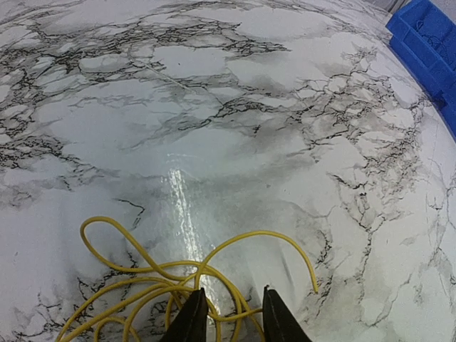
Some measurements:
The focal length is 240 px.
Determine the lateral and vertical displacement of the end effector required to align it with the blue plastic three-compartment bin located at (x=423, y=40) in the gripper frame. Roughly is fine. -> Slide 0.29 meters to the right and 0.17 meters up.
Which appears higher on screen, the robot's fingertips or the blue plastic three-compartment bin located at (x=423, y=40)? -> The blue plastic three-compartment bin located at (x=423, y=40) is higher in the 2D image.
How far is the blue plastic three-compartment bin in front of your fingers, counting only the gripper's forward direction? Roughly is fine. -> 0.24 meters in the pointing direction.
